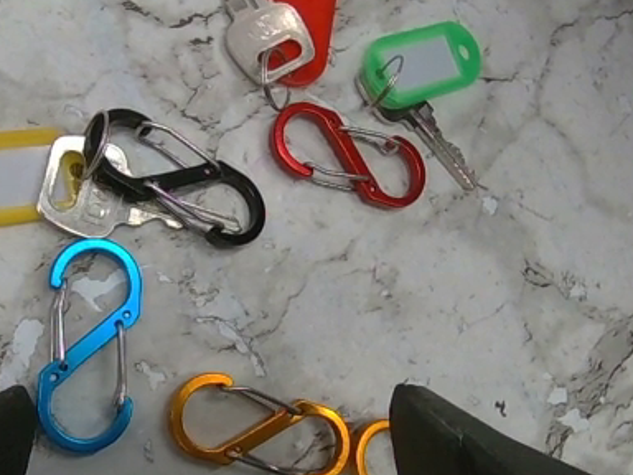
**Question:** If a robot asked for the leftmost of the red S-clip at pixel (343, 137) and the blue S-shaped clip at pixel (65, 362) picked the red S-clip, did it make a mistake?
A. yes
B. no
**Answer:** A. yes

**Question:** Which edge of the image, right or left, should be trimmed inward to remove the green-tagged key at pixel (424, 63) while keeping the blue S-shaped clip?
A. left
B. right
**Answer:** B. right

